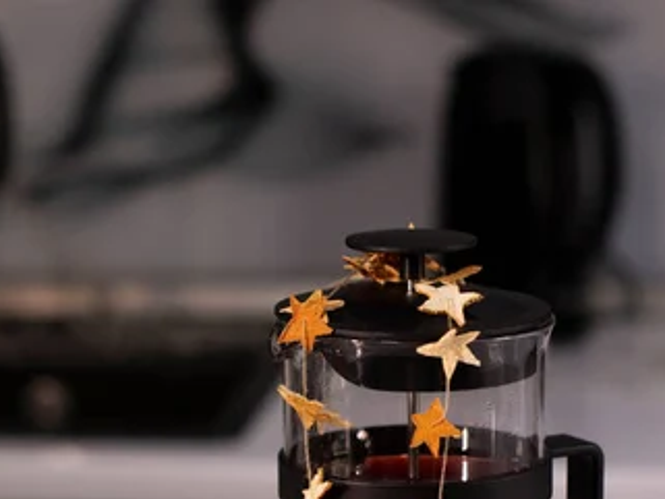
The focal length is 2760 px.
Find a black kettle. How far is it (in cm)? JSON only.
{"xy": [533, 172], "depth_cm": 216.0}
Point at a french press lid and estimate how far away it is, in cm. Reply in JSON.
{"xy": [402, 328], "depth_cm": 97.9}
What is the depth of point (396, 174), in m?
2.247
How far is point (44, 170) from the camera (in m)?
2.299
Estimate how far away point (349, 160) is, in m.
2.259
